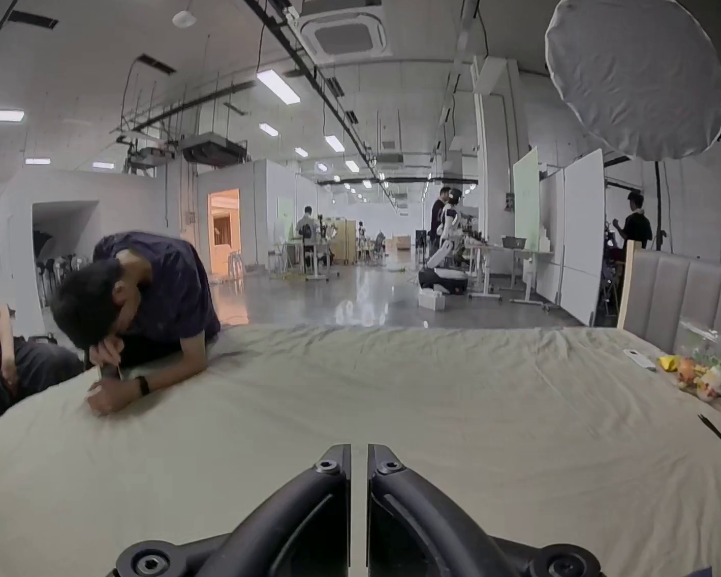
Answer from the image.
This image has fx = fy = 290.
- Report the depth value at pixel (x=537, y=209). Reply in plain English.
- Depth: 3363 mm.
- Report the depth value at pixel (x=582, y=357). Reply in plain English.
- Depth: 691 mm.
- Report the depth value at pixel (x=149, y=494). Reply in plain English.
- Depth: 265 mm.
- Report the depth value at pixel (x=195, y=456). Reply in plain English.
- Depth: 365 mm.
- Report the depth value at pixel (x=570, y=150). Reply in plain English.
- Depth: 5192 mm.
